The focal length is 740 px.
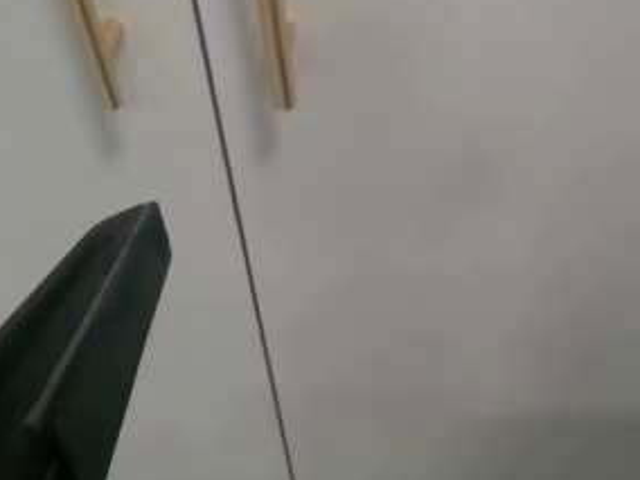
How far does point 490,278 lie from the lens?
431mm

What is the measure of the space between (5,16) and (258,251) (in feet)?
0.567

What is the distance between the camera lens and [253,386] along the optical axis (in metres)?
0.522

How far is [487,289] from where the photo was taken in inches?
17.19

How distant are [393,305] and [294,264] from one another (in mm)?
67

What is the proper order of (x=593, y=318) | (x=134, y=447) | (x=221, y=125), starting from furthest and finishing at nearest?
1. (x=134, y=447)
2. (x=593, y=318)
3. (x=221, y=125)

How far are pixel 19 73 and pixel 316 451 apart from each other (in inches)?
13.91

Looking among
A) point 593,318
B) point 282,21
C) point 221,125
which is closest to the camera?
point 282,21

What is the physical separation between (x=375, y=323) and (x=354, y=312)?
0.053 ft

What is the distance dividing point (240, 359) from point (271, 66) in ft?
0.778

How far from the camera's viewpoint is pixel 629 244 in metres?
0.404

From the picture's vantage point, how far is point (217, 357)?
49.9cm

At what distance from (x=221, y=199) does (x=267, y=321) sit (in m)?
0.100

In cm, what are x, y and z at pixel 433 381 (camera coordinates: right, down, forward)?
(7.9, 9.9, 50.4)

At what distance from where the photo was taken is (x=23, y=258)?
1.465ft

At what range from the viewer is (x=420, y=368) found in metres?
0.495

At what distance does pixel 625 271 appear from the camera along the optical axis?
417mm

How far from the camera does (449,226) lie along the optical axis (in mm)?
406

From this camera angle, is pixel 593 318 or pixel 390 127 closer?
pixel 390 127

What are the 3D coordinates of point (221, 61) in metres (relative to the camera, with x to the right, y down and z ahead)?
(-0.045, -0.082, 0.349)

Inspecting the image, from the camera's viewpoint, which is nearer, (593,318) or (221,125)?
(221,125)

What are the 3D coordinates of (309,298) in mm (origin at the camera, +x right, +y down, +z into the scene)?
(-6, 36, 455)

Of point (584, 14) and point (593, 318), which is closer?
point (584, 14)
